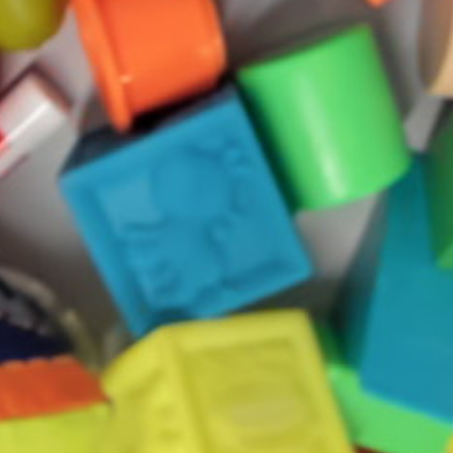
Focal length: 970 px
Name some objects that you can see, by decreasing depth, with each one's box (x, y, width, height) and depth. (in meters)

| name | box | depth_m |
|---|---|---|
| green cylinder block | [237, 25, 174, 185] | 0.271 |
| blue embossed block | [60, 91, 252, 244] | 0.268 |

